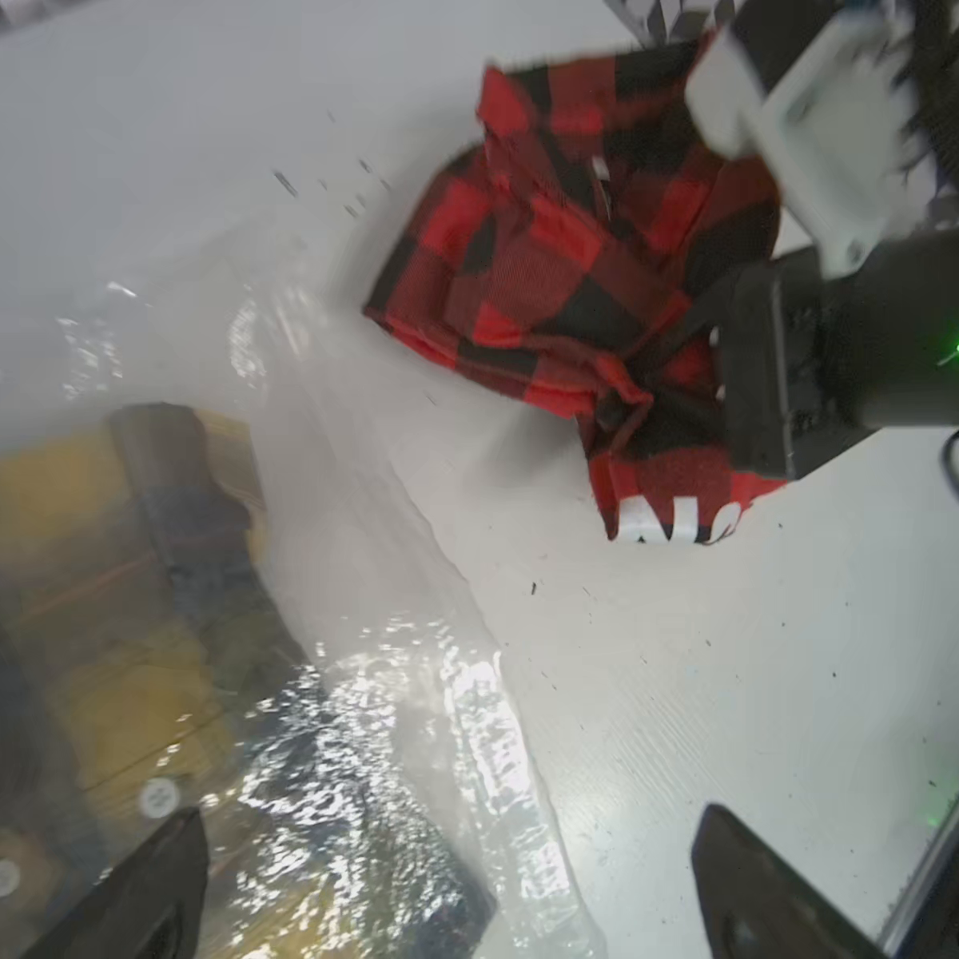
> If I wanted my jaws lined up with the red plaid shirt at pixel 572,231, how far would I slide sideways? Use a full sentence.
The arm's lateral step to align the jaws with the red plaid shirt at pixel 572,231 is 8.1 cm right.
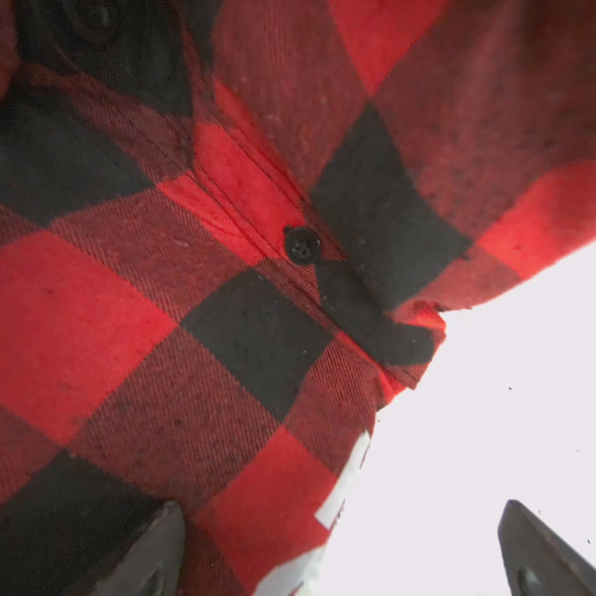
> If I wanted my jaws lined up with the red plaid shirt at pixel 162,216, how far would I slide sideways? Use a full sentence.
The arm's lateral step to align the jaws with the red plaid shirt at pixel 162,216 is 4.6 cm left.
